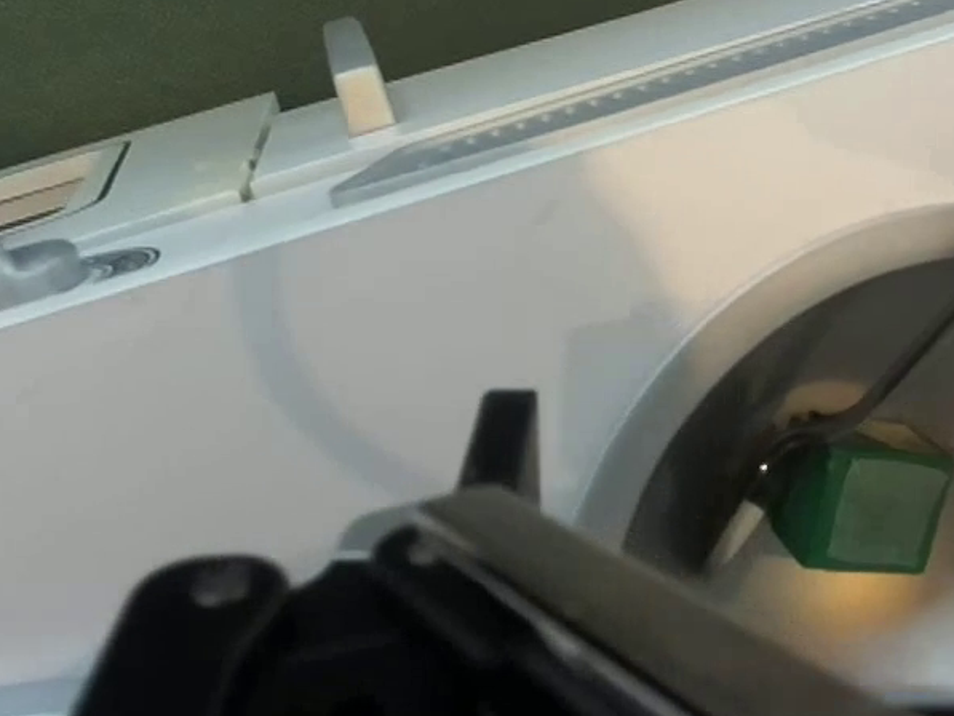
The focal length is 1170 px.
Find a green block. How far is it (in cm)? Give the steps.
Position in the image: (854, 513)
Edges: (781, 475), (938, 520)
Size in the image = sqrt((938 - 781)^2 + (520 - 475)^2) = 163 px
Actual size: about 3.9 cm
Distance = focal length * actual size / size in the image = 1170 * 3.9 / 163 = 28.0 cm
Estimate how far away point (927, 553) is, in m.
0.287
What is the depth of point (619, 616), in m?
0.091
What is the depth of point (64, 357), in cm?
19.1
